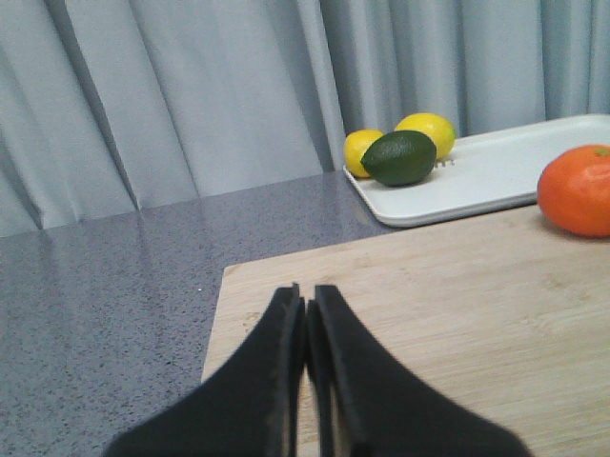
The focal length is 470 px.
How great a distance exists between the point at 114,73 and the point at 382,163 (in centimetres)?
36.5

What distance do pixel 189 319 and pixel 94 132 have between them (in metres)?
0.397

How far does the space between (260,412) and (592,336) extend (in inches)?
8.75

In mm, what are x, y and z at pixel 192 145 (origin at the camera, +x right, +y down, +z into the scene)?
(-163, -89, 671)

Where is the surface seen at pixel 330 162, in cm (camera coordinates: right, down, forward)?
(3.8, -7.0, 72.0)

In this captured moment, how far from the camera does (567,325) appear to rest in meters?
0.240

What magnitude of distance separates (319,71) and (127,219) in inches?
13.31

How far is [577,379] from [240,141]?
54.3cm

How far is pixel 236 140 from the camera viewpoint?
0.675 metres

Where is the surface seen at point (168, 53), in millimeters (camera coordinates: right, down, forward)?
(-183, -205, 626)

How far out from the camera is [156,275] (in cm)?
44.2

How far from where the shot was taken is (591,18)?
694mm

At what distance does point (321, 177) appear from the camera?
2.217 ft

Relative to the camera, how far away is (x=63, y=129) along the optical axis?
2.057ft

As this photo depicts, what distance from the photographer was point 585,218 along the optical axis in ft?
1.027

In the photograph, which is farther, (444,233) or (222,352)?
(444,233)

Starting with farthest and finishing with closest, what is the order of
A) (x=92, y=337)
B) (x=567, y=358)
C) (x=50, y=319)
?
(x=50, y=319) → (x=92, y=337) → (x=567, y=358)

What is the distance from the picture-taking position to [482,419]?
0.064m

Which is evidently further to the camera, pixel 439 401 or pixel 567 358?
pixel 567 358

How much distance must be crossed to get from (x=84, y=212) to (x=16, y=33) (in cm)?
24.3

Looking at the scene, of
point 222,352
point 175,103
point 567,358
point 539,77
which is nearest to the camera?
point 567,358

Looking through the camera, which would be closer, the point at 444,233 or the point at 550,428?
the point at 550,428

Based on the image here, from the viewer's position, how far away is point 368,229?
45.6 cm
